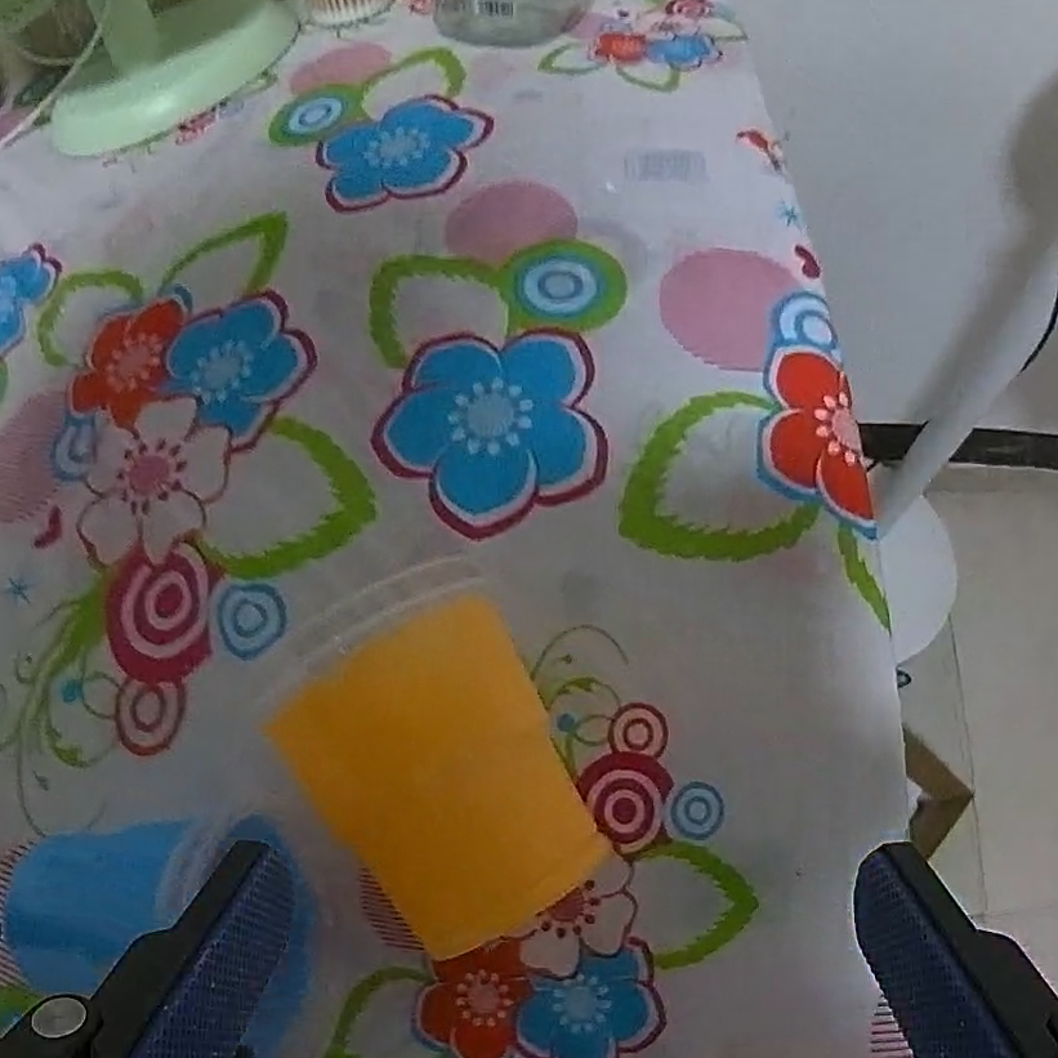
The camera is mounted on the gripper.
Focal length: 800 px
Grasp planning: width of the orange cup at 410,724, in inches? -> 2.3 inches
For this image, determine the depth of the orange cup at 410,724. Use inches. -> 6.7 inches
